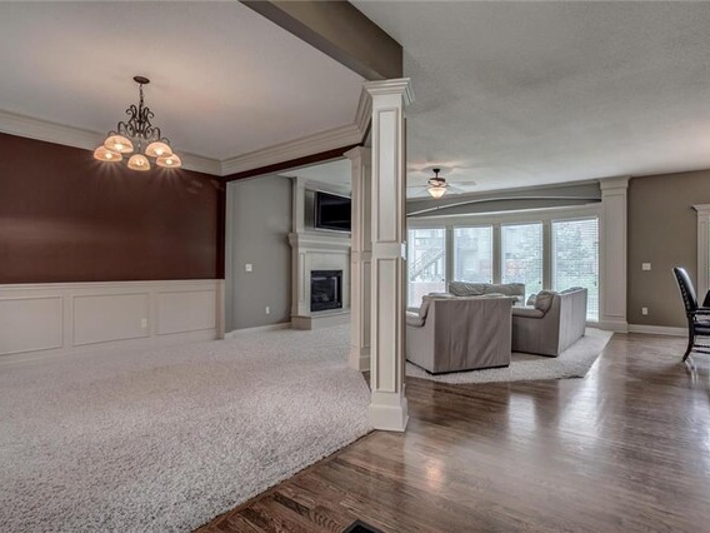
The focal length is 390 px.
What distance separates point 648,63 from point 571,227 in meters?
4.94

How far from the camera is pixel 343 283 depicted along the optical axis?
804 centimetres

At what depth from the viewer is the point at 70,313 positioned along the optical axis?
4720 millimetres

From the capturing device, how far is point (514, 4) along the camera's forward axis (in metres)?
2.32

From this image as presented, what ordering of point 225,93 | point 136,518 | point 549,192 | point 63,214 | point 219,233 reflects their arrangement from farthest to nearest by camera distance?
1. point 549,192
2. point 219,233
3. point 63,214
4. point 225,93
5. point 136,518

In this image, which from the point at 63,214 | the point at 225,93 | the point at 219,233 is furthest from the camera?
the point at 219,233

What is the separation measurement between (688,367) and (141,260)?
6782 millimetres

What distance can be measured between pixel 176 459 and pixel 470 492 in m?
1.62

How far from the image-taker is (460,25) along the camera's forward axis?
254 cm

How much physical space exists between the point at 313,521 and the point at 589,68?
3.64 metres

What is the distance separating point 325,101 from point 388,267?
2019 mm

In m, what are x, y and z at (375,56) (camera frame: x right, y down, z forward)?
(0.14, -1.38, 2.57)

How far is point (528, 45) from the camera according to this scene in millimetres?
2754

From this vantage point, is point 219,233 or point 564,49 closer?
point 564,49

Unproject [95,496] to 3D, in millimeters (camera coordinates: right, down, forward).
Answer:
(-1244, 1103, 1910)

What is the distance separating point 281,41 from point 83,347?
14.1 ft

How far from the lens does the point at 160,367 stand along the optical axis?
14.3ft

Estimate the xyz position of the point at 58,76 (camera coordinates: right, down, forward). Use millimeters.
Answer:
(-2505, -1600, 3369)

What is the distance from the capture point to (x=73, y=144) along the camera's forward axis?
4732mm

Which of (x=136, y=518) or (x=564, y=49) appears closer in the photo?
(x=136, y=518)

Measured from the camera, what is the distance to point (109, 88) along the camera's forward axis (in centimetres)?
355

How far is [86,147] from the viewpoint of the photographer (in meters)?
4.85

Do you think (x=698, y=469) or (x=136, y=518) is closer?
(x=136, y=518)
